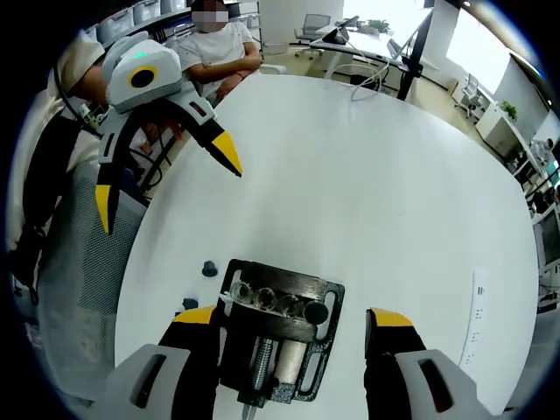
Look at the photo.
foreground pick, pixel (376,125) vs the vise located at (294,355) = The vise located at (294,355).
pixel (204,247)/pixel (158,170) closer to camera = Pixel (204,247).
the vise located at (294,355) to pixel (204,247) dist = 16.8 centimetres.
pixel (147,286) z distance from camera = 19.8 centimetres.
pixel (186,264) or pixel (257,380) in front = Pixel (257,380).
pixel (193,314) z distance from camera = 8.4 centimetres.
